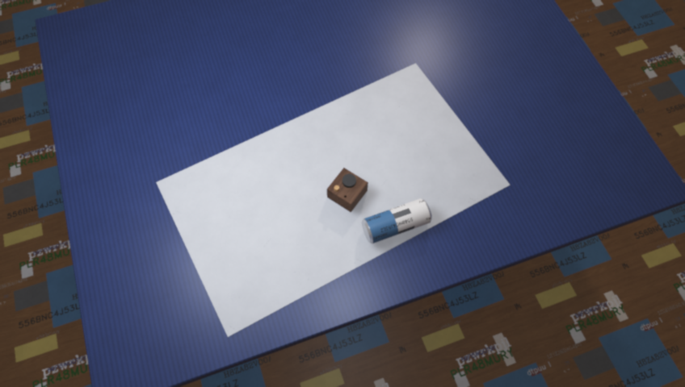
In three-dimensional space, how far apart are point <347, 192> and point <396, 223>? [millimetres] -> 120 mm
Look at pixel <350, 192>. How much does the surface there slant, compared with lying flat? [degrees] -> 2 deg
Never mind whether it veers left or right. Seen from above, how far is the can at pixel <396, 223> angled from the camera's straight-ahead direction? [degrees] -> 69 deg
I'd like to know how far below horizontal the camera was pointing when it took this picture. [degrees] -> 64 deg
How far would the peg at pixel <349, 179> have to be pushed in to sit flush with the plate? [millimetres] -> 8 mm
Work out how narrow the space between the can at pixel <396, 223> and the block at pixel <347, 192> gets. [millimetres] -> 36 mm
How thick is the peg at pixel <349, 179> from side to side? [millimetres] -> 29 mm
